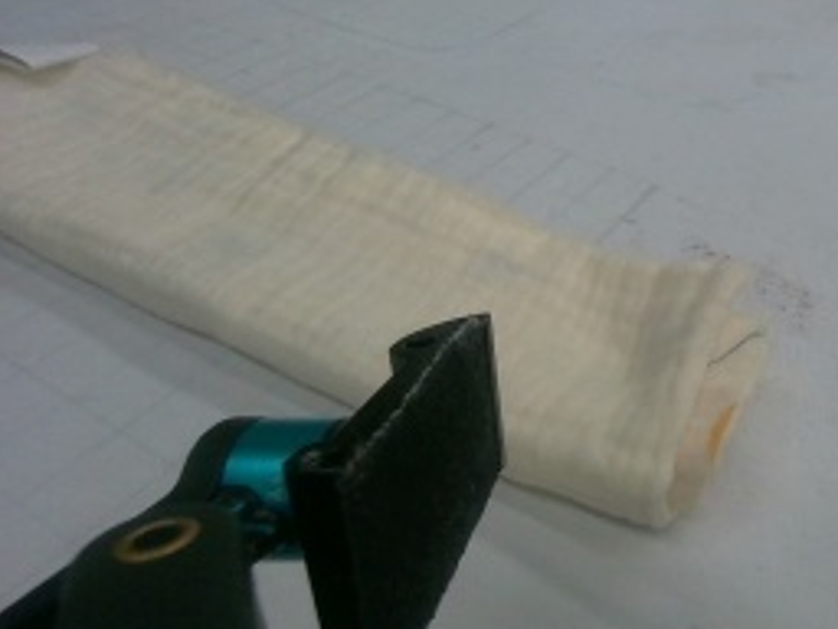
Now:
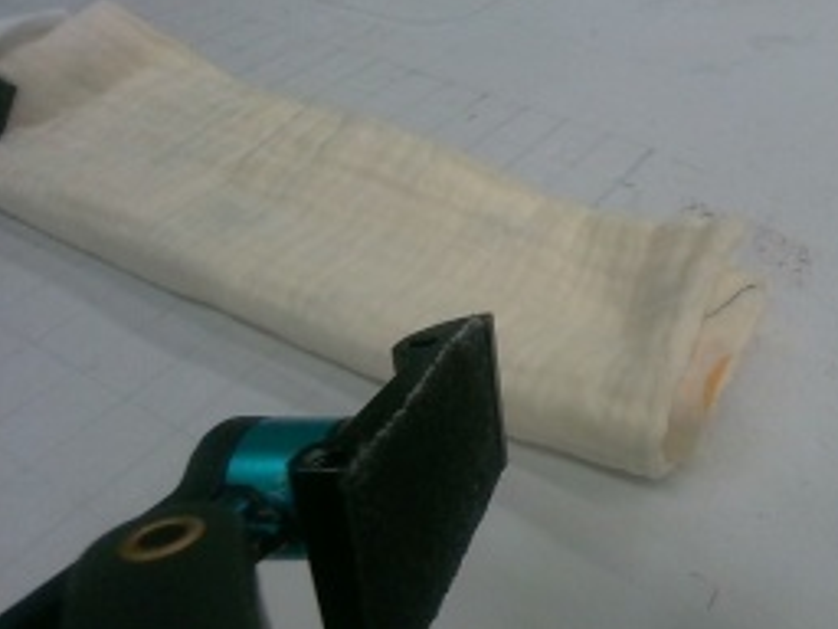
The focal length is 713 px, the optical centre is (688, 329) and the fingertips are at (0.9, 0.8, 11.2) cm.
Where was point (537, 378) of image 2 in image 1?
[542, 423]
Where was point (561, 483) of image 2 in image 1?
[563, 529]
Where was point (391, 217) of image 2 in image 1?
[395, 253]
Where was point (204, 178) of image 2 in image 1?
[207, 208]
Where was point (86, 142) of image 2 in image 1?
[80, 165]
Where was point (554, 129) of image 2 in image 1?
[558, 162]
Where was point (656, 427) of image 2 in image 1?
[661, 476]
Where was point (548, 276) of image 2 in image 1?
[552, 317]
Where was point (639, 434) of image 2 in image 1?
[644, 482]
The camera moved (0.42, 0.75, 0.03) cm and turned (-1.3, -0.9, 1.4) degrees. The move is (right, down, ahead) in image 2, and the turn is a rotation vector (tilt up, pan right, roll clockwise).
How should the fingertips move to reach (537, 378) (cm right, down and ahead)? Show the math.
Match in image 1: (542, 423)
Lens distortion: small
With the camera's turn undone = (542, 423) rotated by (1.3, 0.9, -1.4) degrees = (556, 410)
Shift in y = 410 - 378 = 32 px
Pixels from centre = 410 - 329 = 81 px
Depth = (focal length · move down - pixels from centre · move ahead) / shift = (713 · 0.75 - 81 · 0.03) / 32 = (534.75 - 2.43) / 32 = 532.32 / 32 = 16.6 cm
Right of the camera = (x - centre x) · depth / focal length = (537 - 688) · 16.6 / 713 = -3.5 cm
Down from the camera = (y - centre y) · depth / focal length = (378 - 329) · 16.6 / 713 = 1.1 cm
Offset = (right, down, depth) - fingertips = (-3.5, 1.1, 16.6) - (0.9, 0.8, 11.2) = (-4.4, 0.3, 5.4) cm
Between the fingers? no
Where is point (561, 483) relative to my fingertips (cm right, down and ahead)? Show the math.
Match in image 1: (563, 529)
Lens distortion: small
With the camera's turn undone = (563, 529) rotated by (1.3, 0.9, -1.4) degrees = (580, 514)
Shift in y = 514 - 483 = 31 px
Pixels from centre = 514 - 329 = 185 px
Depth = (focal length · move down - pixels from centre · move ahead) / shift = (713 · 0.75 - 185 · 0.03) / 31 = (534.75 - 5.55) / 31 = 529.2 / 31 = 17.1 cm
Right of the camera = (x - centre x) · depth / focal length = (561 - 688) · 17.1 / 713 = -3.0 cm
Down from the camera = (y - centre y) · depth / focal length = (483 - 329) · 17.1 / 713 = 3.7 cm
Offset = (right, down, depth) - fingertips = (-3.0, 3.7, 17.1) - (0.9, 0.8, 11.2) = (-3.9, 2.9, 5.9) cm
Between the fingers? no
